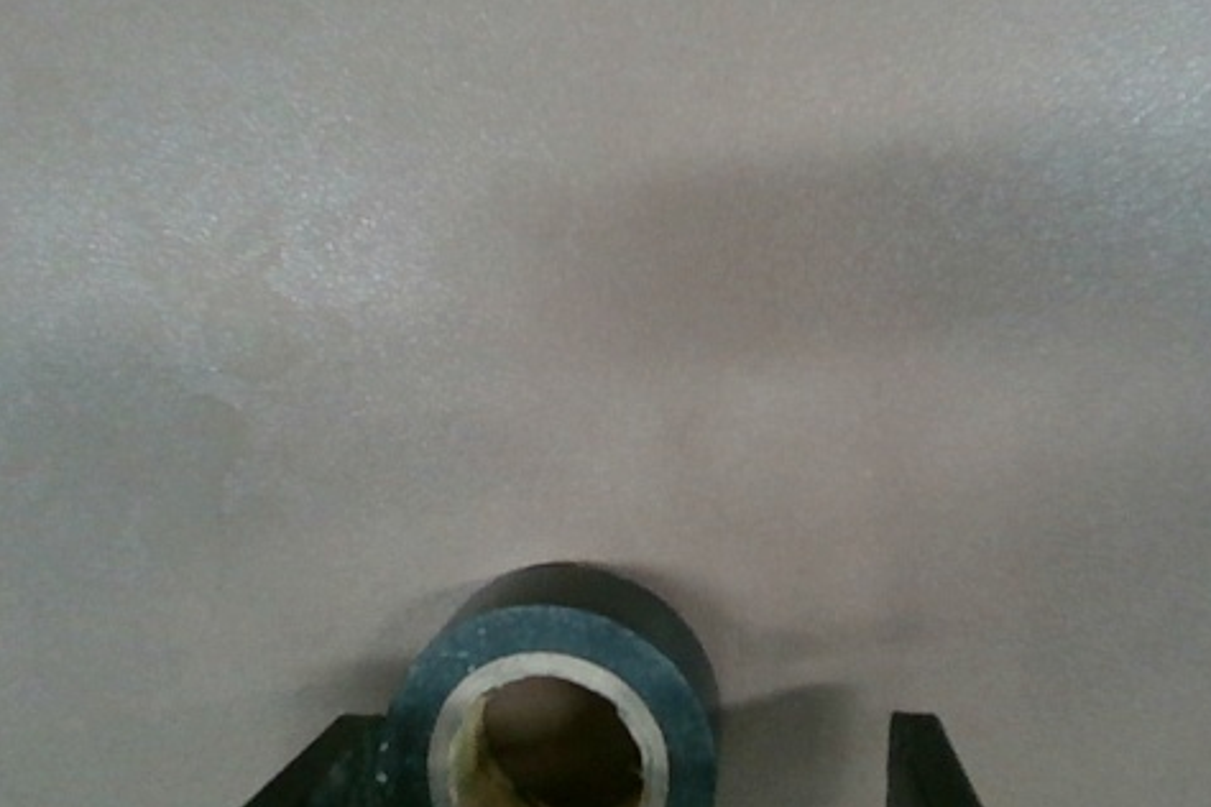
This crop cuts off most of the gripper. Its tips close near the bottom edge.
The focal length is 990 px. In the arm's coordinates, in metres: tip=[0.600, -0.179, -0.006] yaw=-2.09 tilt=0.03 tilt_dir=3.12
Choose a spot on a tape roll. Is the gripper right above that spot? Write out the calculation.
Tape roll: at (560, 757)
Going straight down, the gripper lands at: (638, 788)
Error right in the picture ≈ -0.013 m
Error up in the picture ≈ 0.008 m
Picture right, in the arm's axes = (cos(yaw), sin(yaw)) = (cos(-2.09), sin(-2.09)) = (-0.496, -0.868)
Picture up, in the arm's axes = (-sin(yaw), cos(yaw)) = (0.868, -0.496)
Move = error right × picture right + error up × picture up = -0.013 × (-0.496, -0.868) + 0.008 × (0.868, -0.496) = (0.013, 0.007) m
Target = tip + move = (0.600, -0.179) + (0.013, 0.007) = (0.613, -0.172) m
Length of the move = √(0.013² + 0.007²) = 0.015 m
Lined up (within 0.02 m)? 0.015 < 0.02, so yes
